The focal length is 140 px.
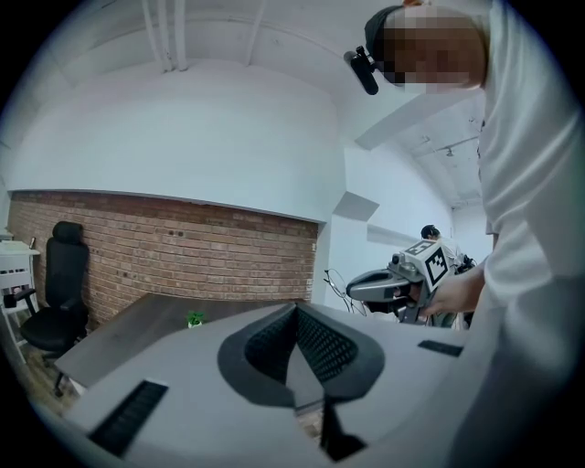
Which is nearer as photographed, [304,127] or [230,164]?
[230,164]

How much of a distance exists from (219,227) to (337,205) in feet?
2.847

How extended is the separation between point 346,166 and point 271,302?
1.159 metres

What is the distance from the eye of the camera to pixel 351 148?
963mm

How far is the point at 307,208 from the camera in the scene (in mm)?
1016

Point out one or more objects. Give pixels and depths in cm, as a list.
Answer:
- brick wall (183, 256): 80.4 cm

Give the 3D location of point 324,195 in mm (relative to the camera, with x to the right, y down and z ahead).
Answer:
(265, -320, 1080)

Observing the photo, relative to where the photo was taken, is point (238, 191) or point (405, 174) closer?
point (238, 191)

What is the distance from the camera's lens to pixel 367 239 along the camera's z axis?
1.391m

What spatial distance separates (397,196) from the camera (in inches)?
59.51

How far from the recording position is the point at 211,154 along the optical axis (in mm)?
773

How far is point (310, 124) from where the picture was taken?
1074 mm

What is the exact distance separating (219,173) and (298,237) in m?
0.749

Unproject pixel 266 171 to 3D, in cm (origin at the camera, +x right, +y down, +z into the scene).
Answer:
(-18.1, -44.4, 91.0)

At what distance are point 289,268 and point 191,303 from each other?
750mm

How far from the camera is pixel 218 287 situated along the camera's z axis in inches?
34.76

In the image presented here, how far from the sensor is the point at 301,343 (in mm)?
94

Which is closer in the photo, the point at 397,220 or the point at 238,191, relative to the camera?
the point at 238,191
